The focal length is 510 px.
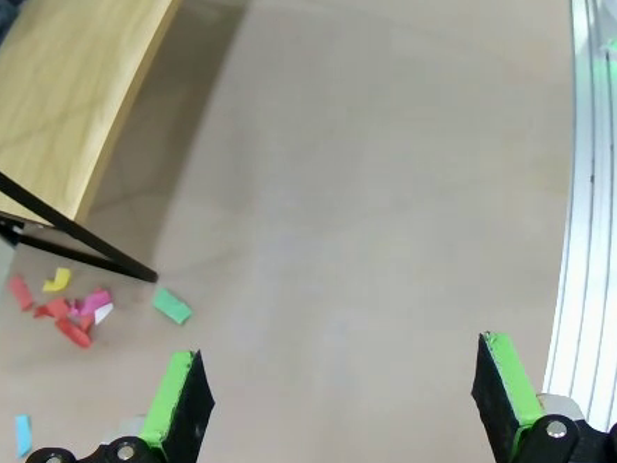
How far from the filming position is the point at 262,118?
55.6cm

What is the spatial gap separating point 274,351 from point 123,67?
0.293 metres

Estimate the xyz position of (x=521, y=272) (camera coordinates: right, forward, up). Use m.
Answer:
(0.205, 0.461, -0.041)

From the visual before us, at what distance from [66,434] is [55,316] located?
0.431ft

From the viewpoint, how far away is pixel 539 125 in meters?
0.506

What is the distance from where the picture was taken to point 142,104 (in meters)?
0.590

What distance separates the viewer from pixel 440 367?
445 millimetres

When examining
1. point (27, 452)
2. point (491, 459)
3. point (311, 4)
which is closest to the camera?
point (491, 459)

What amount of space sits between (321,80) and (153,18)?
0.212m

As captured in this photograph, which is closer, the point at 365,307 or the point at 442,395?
the point at 442,395

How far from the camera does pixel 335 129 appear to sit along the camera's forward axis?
0.537 m

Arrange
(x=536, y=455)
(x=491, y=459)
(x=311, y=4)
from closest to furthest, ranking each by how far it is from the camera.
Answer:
1. (x=536, y=455)
2. (x=491, y=459)
3. (x=311, y=4)

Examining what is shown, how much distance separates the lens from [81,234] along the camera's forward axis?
14.61 inches

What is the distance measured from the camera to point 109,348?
49.5 centimetres

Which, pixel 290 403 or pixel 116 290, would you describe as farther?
pixel 116 290

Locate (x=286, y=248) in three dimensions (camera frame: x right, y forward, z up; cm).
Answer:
(-2.2, 50.3, -1.7)

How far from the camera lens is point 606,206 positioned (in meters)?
0.609

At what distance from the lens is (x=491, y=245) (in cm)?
47.3

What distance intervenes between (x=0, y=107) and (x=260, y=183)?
280mm

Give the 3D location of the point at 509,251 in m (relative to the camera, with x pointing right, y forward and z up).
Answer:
(0.196, 0.468, -0.021)

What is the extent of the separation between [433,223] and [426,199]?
1.03 inches

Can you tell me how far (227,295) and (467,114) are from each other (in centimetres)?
31.7

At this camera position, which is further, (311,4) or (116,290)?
(311,4)
